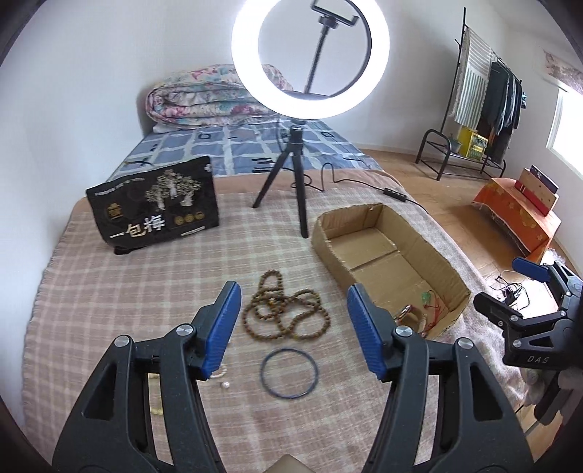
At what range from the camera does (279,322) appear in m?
0.29

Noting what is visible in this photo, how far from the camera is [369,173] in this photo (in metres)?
0.68

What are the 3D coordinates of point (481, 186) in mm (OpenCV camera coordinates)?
(2074, -469, 1774)

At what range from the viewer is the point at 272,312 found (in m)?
0.30

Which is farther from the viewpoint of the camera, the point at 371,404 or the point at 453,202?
the point at 453,202

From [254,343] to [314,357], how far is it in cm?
8.0

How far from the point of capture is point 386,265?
376mm

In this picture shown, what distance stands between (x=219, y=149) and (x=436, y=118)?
220.4 cm

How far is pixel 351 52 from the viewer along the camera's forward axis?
4.170ft

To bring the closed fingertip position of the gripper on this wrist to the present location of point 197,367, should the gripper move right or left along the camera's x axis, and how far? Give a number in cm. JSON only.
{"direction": "left", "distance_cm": 3.1}

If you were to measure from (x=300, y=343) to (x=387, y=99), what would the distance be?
79.37 inches

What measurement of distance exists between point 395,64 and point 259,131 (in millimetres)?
1447

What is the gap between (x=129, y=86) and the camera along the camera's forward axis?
63.6cm

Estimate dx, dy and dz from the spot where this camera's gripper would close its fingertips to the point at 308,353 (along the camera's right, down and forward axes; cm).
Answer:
(2.2, 12.5, 12.6)

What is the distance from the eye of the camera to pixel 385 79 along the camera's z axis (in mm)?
1459

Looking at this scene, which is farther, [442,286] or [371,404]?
[442,286]

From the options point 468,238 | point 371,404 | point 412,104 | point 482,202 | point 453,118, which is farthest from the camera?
point 412,104

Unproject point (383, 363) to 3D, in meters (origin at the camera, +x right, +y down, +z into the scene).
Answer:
(0.031, 0.046, 0.062)

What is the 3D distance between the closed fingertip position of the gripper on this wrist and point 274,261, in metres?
0.24

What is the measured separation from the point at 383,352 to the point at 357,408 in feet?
0.74

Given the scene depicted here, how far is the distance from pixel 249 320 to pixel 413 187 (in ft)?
4.94

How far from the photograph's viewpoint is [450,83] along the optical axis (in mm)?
1494

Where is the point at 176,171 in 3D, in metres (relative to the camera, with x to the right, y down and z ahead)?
(-0.186, -0.093, 0.320)

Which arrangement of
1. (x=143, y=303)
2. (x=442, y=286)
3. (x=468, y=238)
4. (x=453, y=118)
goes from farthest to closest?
(x=453, y=118)
(x=468, y=238)
(x=442, y=286)
(x=143, y=303)

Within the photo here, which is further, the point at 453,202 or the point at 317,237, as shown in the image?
the point at 453,202

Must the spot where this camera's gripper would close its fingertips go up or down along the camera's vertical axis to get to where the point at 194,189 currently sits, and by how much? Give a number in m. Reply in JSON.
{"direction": "up", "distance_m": 0.103}

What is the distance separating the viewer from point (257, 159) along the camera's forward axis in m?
0.72
